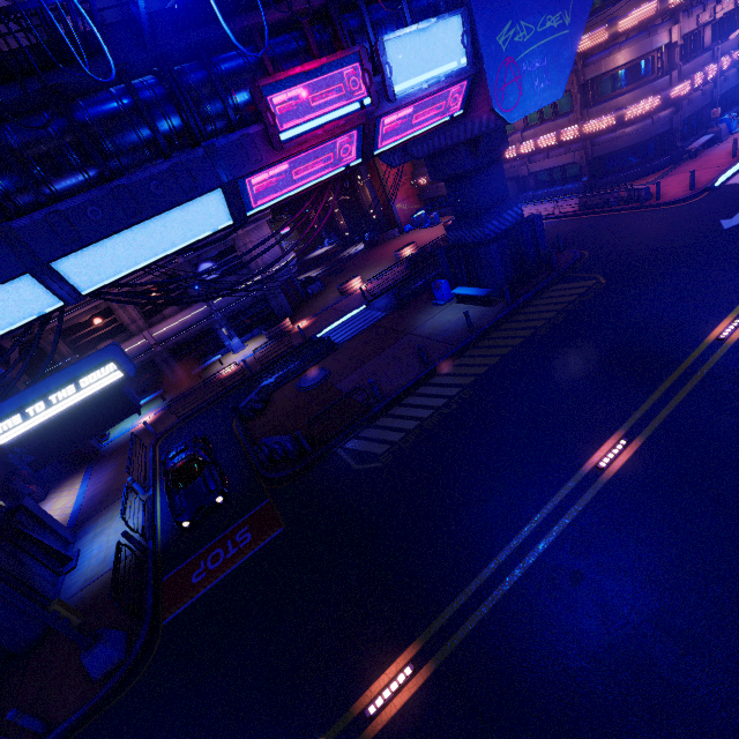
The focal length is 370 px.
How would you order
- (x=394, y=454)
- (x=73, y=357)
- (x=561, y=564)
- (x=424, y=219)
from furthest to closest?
1. (x=424, y=219)
2. (x=73, y=357)
3. (x=394, y=454)
4. (x=561, y=564)

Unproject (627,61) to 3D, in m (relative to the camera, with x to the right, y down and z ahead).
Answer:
(15.81, -18.86, 22.64)

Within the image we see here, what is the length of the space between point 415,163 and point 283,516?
41.4 meters

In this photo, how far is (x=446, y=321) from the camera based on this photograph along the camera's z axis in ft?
63.6

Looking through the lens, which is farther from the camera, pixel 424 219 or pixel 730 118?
pixel 424 219

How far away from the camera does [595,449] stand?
9852 mm

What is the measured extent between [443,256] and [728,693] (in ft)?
63.0

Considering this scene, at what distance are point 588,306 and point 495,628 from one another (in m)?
13.2

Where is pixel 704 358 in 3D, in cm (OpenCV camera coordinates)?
(989, -32, 1089)

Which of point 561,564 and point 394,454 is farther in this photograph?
point 394,454

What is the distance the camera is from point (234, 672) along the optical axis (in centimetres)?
880

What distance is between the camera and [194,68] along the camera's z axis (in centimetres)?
946

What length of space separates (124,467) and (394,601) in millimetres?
18487

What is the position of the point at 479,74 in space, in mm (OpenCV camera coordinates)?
(3936, -10529, 13188)

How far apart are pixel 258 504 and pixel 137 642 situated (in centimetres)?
485

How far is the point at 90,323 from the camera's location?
26.3 metres

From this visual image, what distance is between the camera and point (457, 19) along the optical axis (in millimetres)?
11773

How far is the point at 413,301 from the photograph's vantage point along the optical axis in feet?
77.5

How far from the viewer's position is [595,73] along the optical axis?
23594 millimetres

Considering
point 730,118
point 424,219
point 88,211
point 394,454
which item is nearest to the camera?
point 88,211

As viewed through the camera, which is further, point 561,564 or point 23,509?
point 23,509

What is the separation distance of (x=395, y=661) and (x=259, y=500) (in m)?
7.72

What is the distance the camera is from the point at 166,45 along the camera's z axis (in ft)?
28.5
